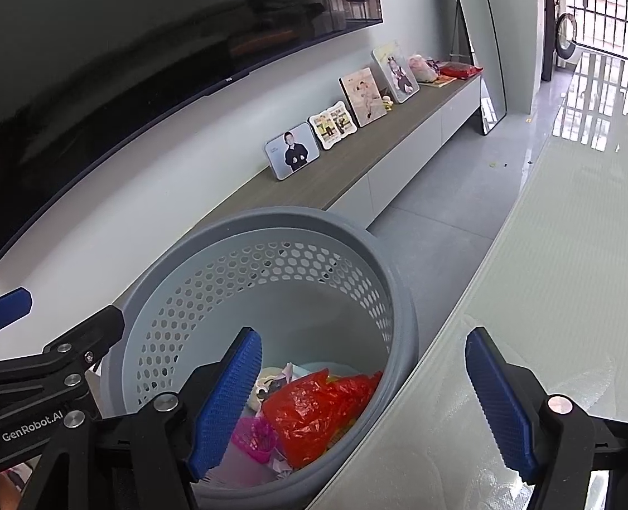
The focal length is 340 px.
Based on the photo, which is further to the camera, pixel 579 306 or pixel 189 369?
pixel 189 369

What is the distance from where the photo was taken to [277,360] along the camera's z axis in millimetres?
449

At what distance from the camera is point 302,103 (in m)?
1.075

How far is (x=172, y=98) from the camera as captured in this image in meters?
0.683

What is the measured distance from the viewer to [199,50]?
67.5 centimetres

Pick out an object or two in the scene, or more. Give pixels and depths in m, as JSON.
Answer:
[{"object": "red bag", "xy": [317, 411], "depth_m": 0.301}, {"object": "basket", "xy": [261, 222], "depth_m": 0.333}]

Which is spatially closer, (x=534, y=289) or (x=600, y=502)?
(x=600, y=502)

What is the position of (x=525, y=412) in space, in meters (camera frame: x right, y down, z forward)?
(0.049, 0.038, 0.063)

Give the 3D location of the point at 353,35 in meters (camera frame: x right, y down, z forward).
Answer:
(0.122, -0.837, 1.111)

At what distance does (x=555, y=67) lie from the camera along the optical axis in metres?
2.353

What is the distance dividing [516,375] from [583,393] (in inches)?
4.16

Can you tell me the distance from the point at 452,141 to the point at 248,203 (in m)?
1.294

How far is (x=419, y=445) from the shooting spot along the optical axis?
139 millimetres

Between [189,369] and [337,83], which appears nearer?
[189,369]

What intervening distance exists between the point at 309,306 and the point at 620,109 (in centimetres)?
53.4

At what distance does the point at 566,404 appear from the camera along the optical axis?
2.41 inches

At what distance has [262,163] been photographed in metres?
1.061

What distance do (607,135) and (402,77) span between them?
1.145 meters
